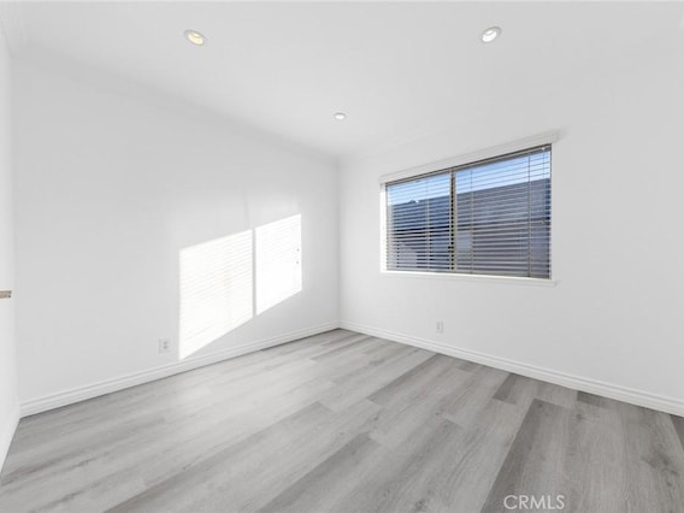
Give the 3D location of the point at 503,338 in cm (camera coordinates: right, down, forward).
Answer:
(155, 78, 252)

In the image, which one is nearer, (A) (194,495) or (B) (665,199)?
(A) (194,495)

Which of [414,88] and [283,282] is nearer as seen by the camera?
[414,88]

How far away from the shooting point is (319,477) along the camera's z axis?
139 cm

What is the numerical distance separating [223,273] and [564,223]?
10.6 ft

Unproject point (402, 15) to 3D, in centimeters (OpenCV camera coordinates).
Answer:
(38, -146, 166)

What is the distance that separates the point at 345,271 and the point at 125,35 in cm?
314

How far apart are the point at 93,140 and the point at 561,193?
3803 millimetres

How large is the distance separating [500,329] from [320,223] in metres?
2.55

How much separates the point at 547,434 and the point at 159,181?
3529 mm

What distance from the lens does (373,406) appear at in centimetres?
200

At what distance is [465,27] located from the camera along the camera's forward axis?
67.5 inches

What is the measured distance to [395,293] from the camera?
3474 mm

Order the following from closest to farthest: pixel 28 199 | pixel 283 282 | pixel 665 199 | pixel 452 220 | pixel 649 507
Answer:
pixel 649 507 → pixel 665 199 → pixel 28 199 → pixel 452 220 → pixel 283 282

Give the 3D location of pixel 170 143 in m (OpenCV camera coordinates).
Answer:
(-1.57, -1.04, 2.68)

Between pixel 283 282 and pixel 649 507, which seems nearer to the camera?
pixel 649 507

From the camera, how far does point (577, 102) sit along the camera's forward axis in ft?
6.91

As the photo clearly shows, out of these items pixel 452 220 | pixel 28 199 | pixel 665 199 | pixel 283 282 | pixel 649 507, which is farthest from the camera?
pixel 283 282

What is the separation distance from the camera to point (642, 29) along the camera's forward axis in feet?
5.42

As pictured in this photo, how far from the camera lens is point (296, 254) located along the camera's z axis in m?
3.68

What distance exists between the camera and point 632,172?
73.6 inches

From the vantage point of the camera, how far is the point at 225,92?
251 centimetres

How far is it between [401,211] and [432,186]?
0.52m
